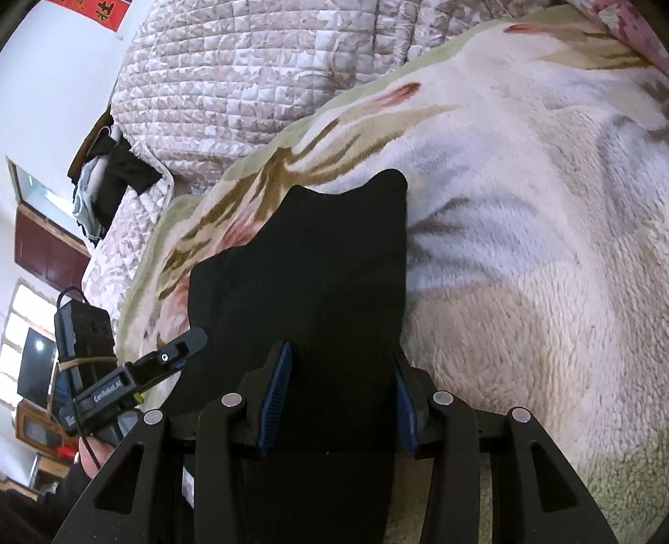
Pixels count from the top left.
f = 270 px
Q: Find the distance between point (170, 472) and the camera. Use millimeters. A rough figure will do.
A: about 49 millimeters
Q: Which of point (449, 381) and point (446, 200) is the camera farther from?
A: point (446, 200)
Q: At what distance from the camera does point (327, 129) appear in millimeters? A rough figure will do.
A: about 276 millimeters
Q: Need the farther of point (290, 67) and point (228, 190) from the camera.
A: point (228, 190)
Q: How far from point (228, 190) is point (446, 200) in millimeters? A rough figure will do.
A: about 388 millimeters
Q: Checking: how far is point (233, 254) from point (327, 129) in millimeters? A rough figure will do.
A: about 176 millimeters
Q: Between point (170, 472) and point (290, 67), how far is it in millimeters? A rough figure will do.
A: about 478 millimeters
